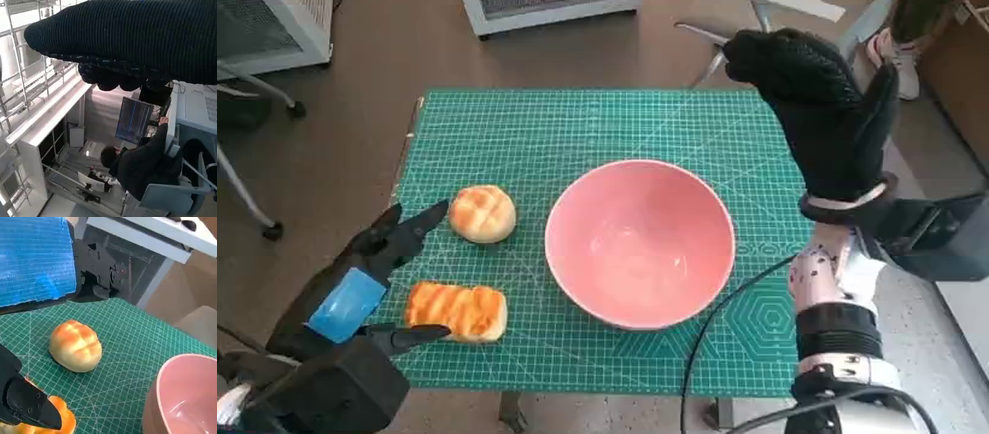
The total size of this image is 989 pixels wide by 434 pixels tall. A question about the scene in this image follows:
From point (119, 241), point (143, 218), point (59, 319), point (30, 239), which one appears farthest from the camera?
point (119, 241)

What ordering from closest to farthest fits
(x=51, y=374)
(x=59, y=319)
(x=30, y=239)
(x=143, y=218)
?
(x=30, y=239) < (x=51, y=374) < (x=59, y=319) < (x=143, y=218)

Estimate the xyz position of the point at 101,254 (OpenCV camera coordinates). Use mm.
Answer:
(-4, -36, 119)

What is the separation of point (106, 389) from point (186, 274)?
309.4 cm

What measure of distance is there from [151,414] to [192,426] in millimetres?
138

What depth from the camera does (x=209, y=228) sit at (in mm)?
3826

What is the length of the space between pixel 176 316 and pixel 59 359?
2.026 m

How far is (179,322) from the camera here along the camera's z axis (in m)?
1.179

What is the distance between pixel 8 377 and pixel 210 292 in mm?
3243

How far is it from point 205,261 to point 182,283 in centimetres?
129.3

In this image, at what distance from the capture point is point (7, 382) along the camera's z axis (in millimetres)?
86

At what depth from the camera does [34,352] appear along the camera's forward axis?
315 millimetres

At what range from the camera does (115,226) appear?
1.130 m

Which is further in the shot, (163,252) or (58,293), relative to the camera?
(163,252)

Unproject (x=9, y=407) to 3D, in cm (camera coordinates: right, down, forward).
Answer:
(-3.9, 3.2, 8.4)

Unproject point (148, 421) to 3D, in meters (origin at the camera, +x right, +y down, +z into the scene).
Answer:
(0.040, 0.097, 0.234)

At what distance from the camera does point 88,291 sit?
116mm

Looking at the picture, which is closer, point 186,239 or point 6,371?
point 6,371

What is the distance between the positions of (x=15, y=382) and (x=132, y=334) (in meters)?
0.370

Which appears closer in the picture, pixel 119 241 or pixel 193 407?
pixel 193 407

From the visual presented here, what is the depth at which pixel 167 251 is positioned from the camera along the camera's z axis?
3.958 ft

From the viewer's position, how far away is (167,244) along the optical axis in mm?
1182

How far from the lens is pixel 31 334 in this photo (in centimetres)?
33.7
